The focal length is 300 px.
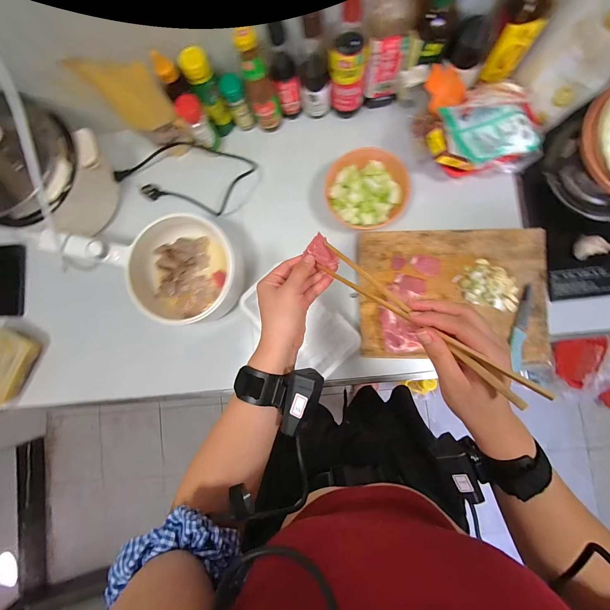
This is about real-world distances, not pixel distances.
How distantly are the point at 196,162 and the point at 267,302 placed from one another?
0.461 m

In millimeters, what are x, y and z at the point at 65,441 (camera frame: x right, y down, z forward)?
(-1093, 621, 1356)

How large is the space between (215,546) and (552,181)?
776 mm

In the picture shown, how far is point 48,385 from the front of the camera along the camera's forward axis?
0.640m

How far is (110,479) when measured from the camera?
1.363 meters

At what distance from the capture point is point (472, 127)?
497 mm

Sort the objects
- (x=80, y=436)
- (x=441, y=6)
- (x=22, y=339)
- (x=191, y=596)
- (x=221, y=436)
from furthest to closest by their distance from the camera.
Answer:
(x=80, y=436) → (x=22, y=339) → (x=441, y=6) → (x=221, y=436) → (x=191, y=596)

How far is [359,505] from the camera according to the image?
0.984ft

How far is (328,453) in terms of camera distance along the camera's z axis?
1.305ft

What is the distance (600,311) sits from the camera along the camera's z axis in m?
0.825

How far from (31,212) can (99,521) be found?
147.1cm

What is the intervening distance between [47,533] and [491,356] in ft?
6.451

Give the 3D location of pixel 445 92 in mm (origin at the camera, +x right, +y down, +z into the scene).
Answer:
(244, -371, 518)

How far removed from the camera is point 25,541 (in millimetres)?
1338

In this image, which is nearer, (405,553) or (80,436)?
(405,553)

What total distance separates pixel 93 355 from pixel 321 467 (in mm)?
580

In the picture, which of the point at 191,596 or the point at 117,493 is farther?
the point at 117,493

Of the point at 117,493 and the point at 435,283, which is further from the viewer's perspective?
the point at 117,493

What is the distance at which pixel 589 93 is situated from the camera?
0.473 metres

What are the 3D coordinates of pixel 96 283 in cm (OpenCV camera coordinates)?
(-45.8, -4.8, 65.3)

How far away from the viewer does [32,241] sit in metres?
0.577

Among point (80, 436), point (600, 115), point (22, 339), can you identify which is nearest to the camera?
point (600, 115)

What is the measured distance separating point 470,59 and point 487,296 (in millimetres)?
397
